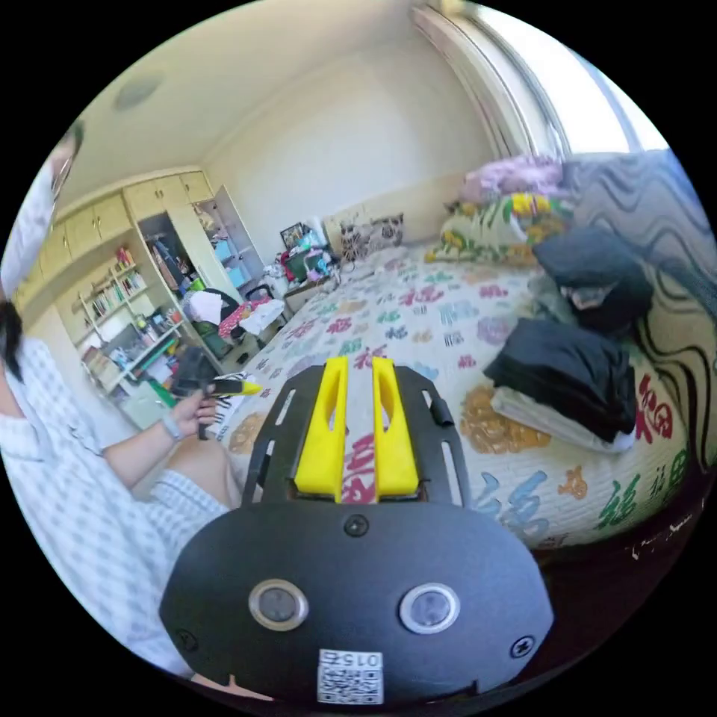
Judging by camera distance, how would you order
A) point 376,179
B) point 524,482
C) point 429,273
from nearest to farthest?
point 524,482, point 429,273, point 376,179

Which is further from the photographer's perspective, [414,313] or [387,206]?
[387,206]

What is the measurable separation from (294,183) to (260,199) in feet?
2.156

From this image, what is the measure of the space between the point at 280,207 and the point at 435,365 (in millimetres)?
3335

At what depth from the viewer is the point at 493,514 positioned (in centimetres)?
25.6

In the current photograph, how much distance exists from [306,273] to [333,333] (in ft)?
6.089

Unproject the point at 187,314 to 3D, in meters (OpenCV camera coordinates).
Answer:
(-2.250, -0.680, 2.204)

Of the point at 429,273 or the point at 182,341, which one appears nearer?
the point at 429,273

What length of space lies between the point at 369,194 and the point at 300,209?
1024 mm

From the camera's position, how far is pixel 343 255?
2331 mm

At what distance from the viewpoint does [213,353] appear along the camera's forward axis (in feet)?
8.454

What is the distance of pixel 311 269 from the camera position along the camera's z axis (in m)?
2.446

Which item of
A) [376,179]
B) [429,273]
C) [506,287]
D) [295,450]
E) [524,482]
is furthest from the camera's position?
[376,179]

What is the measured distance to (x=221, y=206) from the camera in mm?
2579

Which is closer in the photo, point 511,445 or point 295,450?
point 295,450

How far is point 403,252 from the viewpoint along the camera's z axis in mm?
1954

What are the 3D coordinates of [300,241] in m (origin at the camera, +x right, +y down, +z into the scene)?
(-0.745, -1.670, 2.473)

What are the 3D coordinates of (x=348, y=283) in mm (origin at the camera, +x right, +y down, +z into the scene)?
(-69, -757, 1833)

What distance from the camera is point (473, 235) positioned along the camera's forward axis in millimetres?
1127

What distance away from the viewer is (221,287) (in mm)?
2618

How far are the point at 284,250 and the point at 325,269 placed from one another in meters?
1.023

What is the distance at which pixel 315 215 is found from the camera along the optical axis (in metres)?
2.511

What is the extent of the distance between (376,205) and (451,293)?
207.6cm
